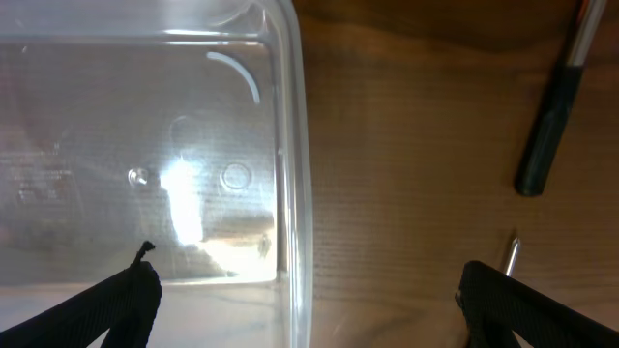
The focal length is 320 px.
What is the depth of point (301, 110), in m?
0.190
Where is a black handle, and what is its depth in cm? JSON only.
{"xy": [559, 96], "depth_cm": 18.6}
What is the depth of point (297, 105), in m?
0.189
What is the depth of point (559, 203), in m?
0.218
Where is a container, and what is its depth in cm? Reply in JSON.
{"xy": [153, 124], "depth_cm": 18.8}
